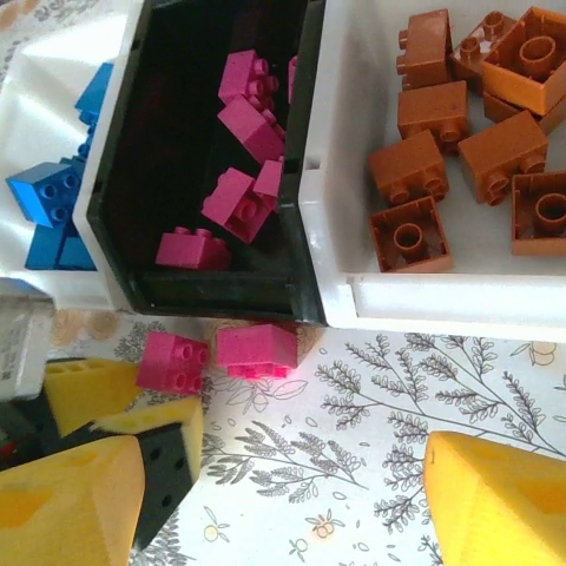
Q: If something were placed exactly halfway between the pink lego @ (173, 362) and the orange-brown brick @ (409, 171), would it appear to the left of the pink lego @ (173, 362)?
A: No.
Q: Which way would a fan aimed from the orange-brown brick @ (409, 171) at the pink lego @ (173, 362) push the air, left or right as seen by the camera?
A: Left.
